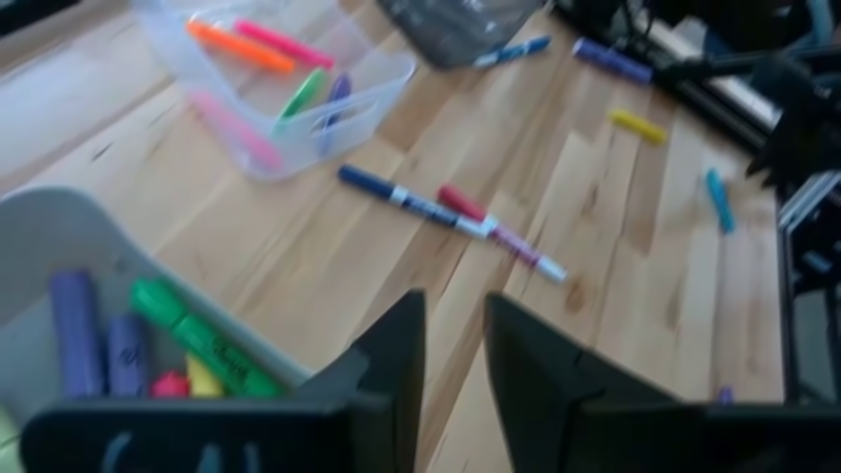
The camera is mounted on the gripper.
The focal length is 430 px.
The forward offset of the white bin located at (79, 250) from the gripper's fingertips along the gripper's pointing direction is eleven centimetres.
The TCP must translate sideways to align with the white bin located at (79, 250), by twenty centimetres left.
